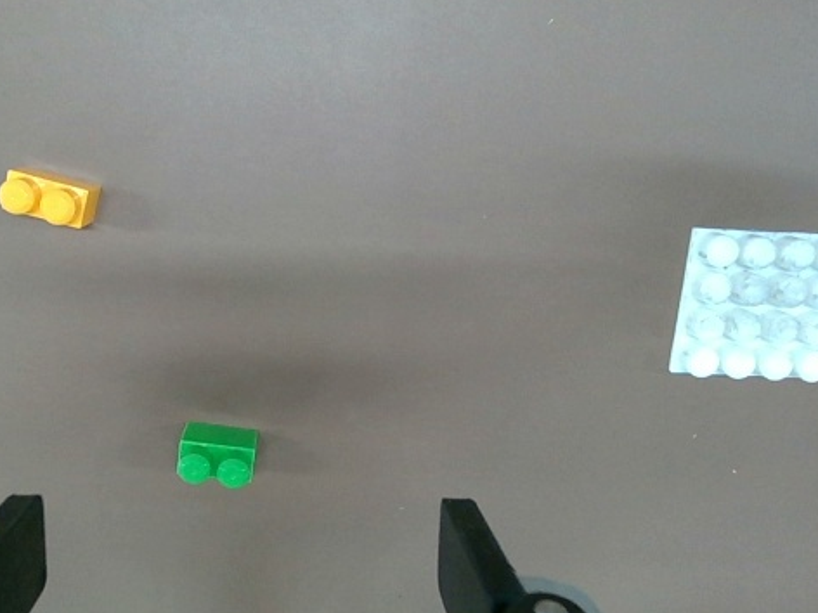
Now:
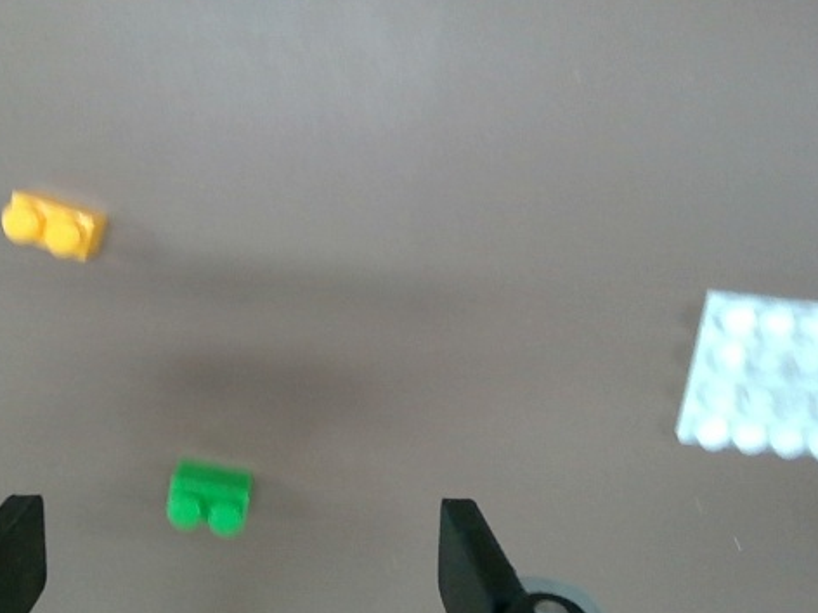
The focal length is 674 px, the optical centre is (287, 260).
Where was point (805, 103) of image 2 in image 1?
[776, 33]
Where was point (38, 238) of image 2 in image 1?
[35, 208]
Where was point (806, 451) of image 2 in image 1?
[794, 373]
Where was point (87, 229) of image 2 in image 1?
[82, 198]
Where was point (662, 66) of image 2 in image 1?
[634, 6]
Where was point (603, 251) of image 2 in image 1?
[587, 192]
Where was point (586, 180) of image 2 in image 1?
[566, 123]
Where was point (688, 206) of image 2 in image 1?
[667, 143]
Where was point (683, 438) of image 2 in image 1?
[675, 371]
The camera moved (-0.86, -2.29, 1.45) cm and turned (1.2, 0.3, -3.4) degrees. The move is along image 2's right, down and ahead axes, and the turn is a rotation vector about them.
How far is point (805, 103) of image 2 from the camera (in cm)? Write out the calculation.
In image 1: (776, 33)
Lens distortion: small
Without the rotation = (776, 33) rotated by (-1.2, -0.3, 3.4) degrees = (780, 78)
Disparity in x = 780 - 805 = -25 px
Pixels from centre = 780 - 287 = 493 px
Depth = (focal length · move right - pixels from centre · move ahead) / disparity = (674 · (-0.86) - 493 · 1.45) / (-25) = (-579.64 - 714.85) / (-25) = -1294.49 / (-25) = 51.8 cm
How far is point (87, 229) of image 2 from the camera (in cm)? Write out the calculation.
In image 1: (82, 198)
Lens distortion: small
Without the rotation = (82, 198) rotated by (-1.2, -0.3, 3.4) degrees = (82, 200)
Disparity in y = 200 - 229 = -29 px
Pixels from centre = 200 - 260 = -60 px
Depth = (focal length · move down - pixels from centre · move ahead) / disparity = (674 · (-2.29) - (-60) · 1.45) / (-29) = (-1543.46 - (-87)) / (-29) = -1456.46 / (-29) = 50.2 cm
